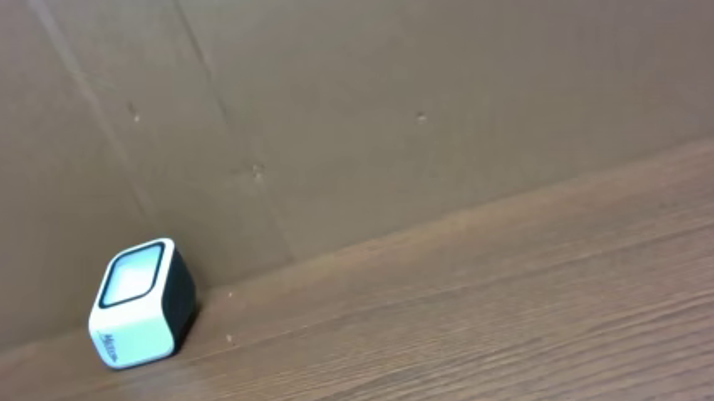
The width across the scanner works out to 117 mm.
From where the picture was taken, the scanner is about 556 mm away.
